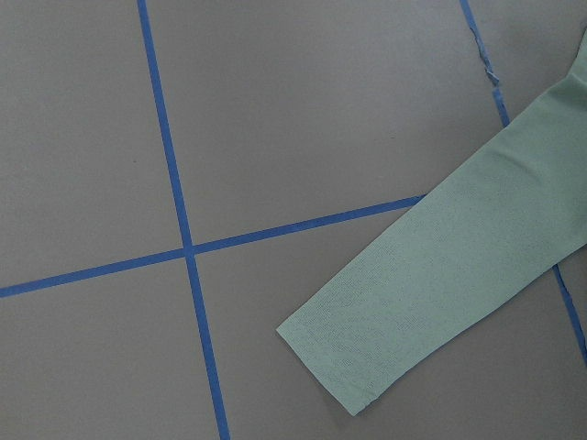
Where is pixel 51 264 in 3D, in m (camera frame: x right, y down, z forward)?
(-0.255, 0.044, 0.449)

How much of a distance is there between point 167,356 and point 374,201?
27.9cm

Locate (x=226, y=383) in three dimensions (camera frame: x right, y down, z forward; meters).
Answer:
(-0.070, 0.166, 0.438)

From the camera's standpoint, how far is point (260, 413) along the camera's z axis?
0.435 meters

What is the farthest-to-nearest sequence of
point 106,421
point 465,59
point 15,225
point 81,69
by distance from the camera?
point 465,59
point 81,69
point 15,225
point 106,421

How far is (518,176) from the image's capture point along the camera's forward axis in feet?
1.654

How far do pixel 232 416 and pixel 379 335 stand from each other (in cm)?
17.3

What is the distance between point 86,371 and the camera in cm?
43.1

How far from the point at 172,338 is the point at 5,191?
0.797ft

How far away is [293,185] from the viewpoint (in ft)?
1.587

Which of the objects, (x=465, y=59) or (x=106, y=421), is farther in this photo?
(x=465, y=59)

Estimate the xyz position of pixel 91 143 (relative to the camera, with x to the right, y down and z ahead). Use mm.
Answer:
(-227, -89, 477)

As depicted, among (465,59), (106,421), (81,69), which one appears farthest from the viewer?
(465,59)

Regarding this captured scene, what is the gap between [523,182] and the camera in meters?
0.503

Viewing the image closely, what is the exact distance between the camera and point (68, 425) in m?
0.421

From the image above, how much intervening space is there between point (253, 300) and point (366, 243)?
13.9 centimetres

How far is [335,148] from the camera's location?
0.496 metres

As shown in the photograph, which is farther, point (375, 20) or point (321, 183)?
point (375, 20)

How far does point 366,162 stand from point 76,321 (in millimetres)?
357

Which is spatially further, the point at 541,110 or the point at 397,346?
the point at 541,110

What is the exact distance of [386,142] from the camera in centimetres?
50.2

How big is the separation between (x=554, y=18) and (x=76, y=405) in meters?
0.729

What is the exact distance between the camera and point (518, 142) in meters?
0.514
